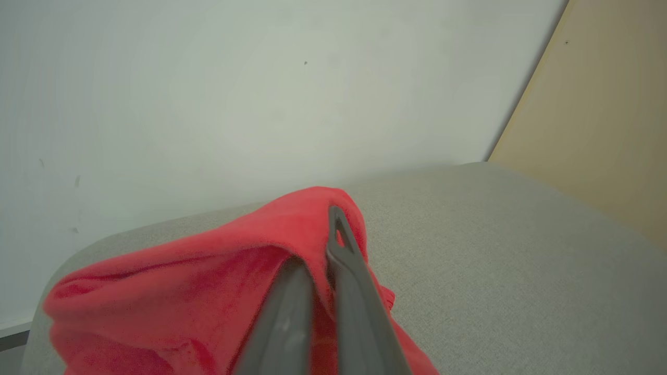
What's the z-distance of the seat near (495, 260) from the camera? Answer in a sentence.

The camera sees the seat near (495, 260) at a depth of 323 mm.

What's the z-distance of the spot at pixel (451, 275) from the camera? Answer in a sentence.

The camera sees the spot at pixel (451, 275) at a depth of 290 mm.

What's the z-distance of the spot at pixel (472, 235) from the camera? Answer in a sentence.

The camera sees the spot at pixel (472, 235) at a depth of 358 mm.

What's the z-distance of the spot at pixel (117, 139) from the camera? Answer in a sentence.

The camera sees the spot at pixel (117, 139) at a depth of 370 mm.

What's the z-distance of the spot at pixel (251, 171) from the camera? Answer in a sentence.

The camera sees the spot at pixel (251, 171) at a depth of 515 mm.

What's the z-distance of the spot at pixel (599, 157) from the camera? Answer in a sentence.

The camera sees the spot at pixel (599, 157) at a depth of 712 mm.

